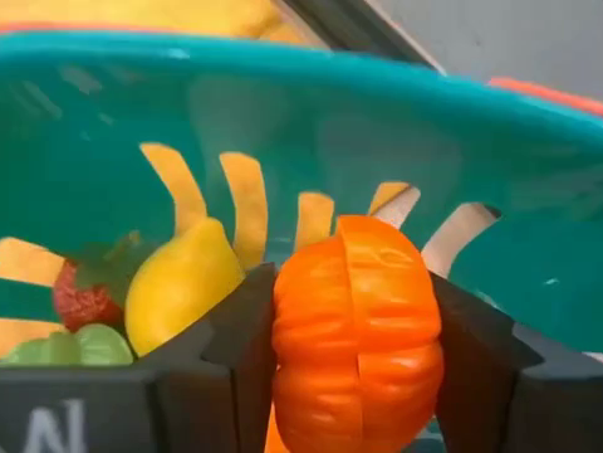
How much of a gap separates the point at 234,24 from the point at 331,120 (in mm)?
126

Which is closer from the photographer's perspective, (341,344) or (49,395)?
(49,395)

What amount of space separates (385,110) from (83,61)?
7.8cm

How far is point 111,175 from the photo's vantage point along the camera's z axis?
0.137 metres

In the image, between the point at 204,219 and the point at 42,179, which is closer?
the point at 42,179

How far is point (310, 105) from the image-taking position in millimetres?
111

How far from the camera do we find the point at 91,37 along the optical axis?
0.330 ft

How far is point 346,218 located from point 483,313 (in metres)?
0.036

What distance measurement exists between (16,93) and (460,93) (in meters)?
0.113

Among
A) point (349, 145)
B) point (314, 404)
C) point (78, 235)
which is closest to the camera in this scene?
point (314, 404)

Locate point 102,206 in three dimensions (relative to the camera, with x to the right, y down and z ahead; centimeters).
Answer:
(-7.1, -0.7, 14.6)

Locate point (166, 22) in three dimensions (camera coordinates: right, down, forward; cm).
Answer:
(-6.9, -10.5, 21.0)

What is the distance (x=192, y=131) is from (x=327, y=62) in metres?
0.048

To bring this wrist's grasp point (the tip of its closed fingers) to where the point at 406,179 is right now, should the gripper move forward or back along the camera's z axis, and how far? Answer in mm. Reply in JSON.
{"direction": "forward", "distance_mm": 24}

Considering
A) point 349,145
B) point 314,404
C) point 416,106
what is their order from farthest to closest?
point 349,145 → point 416,106 → point 314,404

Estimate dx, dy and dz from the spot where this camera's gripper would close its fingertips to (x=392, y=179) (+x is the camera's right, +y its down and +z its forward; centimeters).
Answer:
(1.8, -3.4, 2.6)

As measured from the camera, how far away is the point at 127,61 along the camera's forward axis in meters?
0.103

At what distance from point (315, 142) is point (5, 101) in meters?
0.084

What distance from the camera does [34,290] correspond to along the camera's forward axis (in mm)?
148

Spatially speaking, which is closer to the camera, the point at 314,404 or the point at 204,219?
the point at 314,404

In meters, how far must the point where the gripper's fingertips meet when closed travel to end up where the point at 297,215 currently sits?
0.057

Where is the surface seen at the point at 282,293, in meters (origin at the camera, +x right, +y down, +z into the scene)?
(-0.004, 0.014, 0.086)

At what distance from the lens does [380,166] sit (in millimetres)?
130

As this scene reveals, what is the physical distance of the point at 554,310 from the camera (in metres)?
0.133

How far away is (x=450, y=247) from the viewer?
0.154 m

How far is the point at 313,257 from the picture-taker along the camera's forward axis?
88mm

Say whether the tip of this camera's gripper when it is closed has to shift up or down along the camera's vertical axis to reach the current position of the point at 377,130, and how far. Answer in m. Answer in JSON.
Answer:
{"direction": "up", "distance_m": 0.045}
